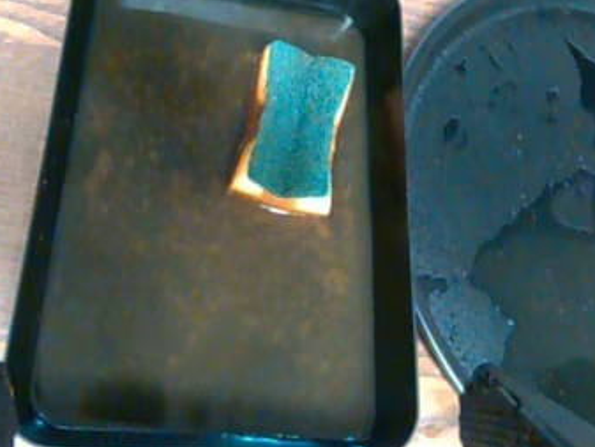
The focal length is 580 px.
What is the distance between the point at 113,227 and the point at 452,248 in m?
0.196

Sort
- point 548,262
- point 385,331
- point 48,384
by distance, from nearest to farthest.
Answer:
point 48,384 → point 385,331 → point 548,262

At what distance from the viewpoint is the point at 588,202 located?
1.280ft

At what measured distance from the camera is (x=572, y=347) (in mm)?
355

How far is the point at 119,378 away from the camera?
275 millimetres

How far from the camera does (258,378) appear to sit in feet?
0.970

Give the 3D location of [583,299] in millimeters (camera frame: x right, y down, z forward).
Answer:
(171, 45, 367)

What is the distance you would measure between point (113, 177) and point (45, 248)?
5.3cm

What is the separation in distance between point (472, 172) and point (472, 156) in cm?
1.1

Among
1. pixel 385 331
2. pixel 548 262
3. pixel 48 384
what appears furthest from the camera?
pixel 548 262

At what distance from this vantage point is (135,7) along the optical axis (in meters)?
0.330

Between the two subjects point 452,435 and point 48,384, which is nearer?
point 48,384

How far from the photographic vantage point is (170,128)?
0.317m

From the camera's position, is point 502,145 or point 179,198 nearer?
point 179,198

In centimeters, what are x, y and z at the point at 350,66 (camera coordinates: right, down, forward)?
(3.0, -9.0, 33.0)

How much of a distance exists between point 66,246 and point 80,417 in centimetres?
8.3

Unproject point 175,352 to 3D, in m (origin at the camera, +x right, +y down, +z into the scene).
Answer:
(-0.062, 0.064, 0.286)

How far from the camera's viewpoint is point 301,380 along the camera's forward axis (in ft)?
0.990

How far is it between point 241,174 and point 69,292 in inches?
4.19

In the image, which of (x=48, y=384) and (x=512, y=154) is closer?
(x=48, y=384)

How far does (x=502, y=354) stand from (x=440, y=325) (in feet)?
0.130

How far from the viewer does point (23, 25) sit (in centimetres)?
30.9

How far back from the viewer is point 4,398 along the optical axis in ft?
0.302
